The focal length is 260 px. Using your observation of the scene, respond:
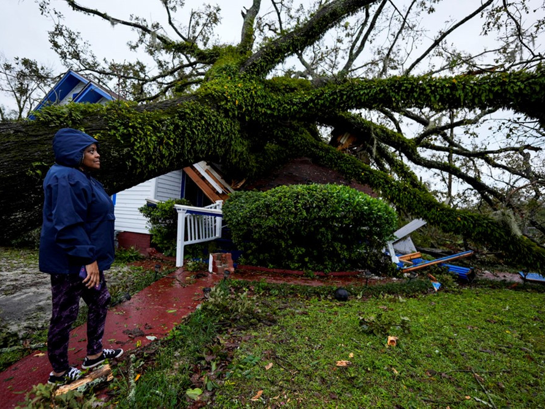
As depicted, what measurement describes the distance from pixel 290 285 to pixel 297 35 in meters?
6.31

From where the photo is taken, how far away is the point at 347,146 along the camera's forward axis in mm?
10892

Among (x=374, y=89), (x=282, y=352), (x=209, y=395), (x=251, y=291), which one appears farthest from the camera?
(x=374, y=89)

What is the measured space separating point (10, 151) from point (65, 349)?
2.08 meters

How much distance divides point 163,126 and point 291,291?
3.41 m

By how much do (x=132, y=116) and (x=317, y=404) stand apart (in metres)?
4.18

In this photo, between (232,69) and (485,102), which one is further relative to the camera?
(232,69)

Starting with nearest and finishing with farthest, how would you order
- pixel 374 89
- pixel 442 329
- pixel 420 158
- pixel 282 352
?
pixel 282 352 → pixel 442 329 → pixel 374 89 → pixel 420 158

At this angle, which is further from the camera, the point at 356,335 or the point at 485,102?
the point at 485,102

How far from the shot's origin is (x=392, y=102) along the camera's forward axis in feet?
19.2

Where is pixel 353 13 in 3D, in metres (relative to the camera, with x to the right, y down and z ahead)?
(2.29, -5.35, 7.25)

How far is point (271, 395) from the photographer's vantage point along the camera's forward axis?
187 centimetres

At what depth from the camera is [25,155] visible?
2847 mm

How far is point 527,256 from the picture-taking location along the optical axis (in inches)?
212

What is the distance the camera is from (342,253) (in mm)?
5783

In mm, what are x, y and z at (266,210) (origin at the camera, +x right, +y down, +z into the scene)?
(-112, 115, 5442)

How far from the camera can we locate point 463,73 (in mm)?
5907

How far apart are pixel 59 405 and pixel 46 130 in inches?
111

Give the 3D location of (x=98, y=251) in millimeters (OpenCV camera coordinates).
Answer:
(-1413, 385, 2213)

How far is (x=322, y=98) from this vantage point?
21.2ft

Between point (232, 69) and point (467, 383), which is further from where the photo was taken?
point (232, 69)

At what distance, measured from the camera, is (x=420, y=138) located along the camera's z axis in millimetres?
8813

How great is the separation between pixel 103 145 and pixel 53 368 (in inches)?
99.6
